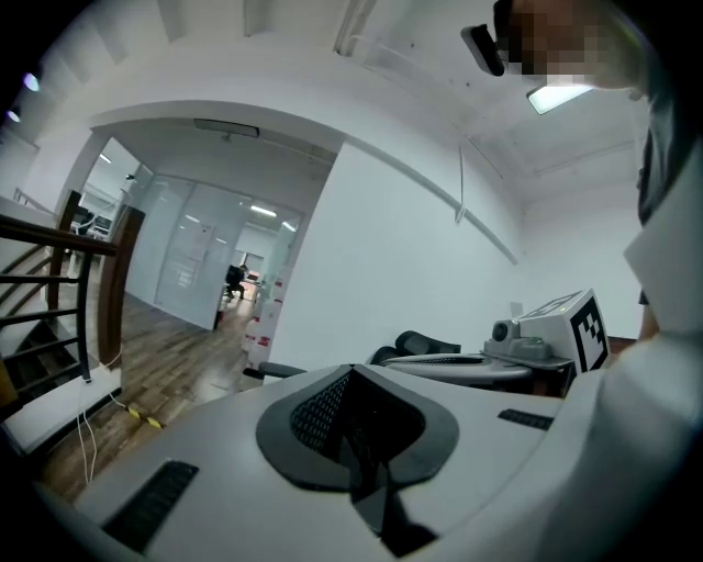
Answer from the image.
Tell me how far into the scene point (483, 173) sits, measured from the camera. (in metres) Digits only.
1.25
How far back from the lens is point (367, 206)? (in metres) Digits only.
0.92
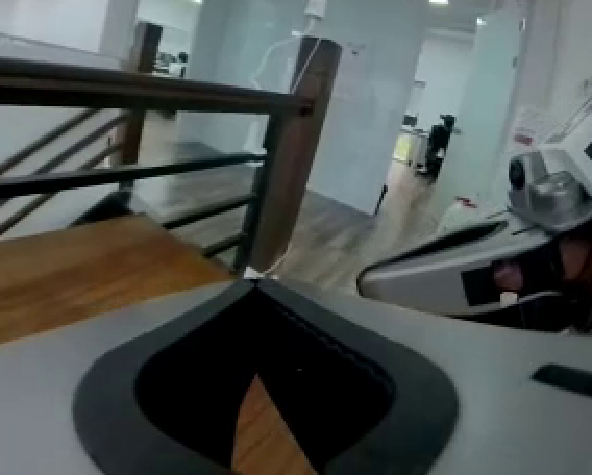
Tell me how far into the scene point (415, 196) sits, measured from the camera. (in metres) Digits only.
4.16
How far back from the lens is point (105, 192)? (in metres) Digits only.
2.09
